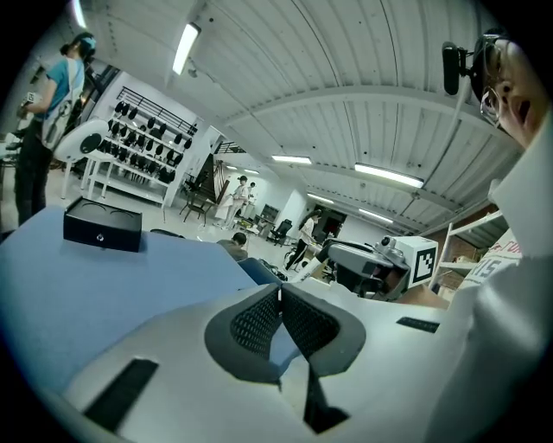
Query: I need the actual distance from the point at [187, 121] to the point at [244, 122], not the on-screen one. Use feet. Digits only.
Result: 16.8
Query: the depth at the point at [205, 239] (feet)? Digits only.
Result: 8.0
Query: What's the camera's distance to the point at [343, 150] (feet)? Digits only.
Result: 7.8
